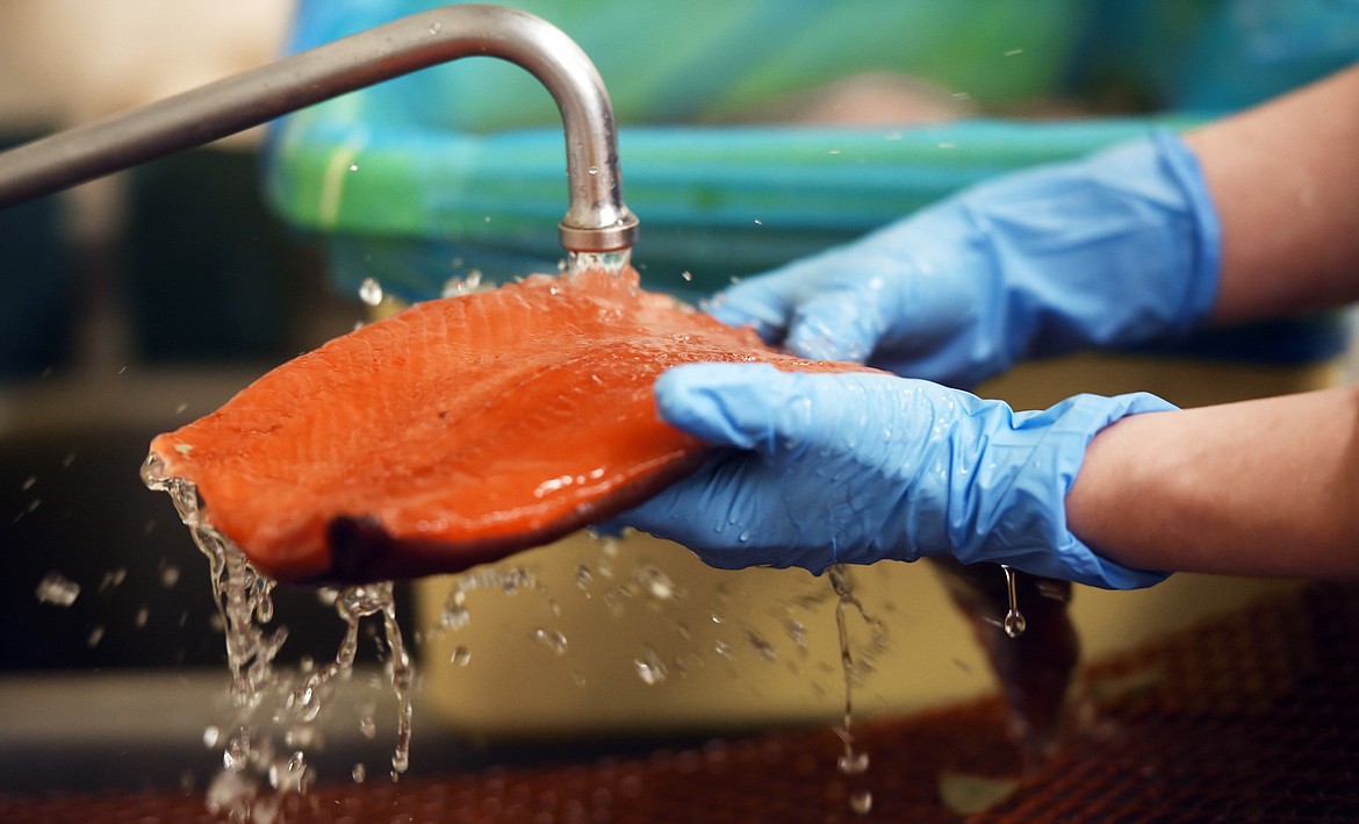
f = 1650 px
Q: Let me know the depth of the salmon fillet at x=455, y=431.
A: 63 centimeters.
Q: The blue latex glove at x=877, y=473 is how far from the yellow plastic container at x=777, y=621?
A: 34 centimeters.
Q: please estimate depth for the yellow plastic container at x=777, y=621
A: 97 centimeters.
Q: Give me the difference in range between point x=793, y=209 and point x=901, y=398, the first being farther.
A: 33 centimeters.
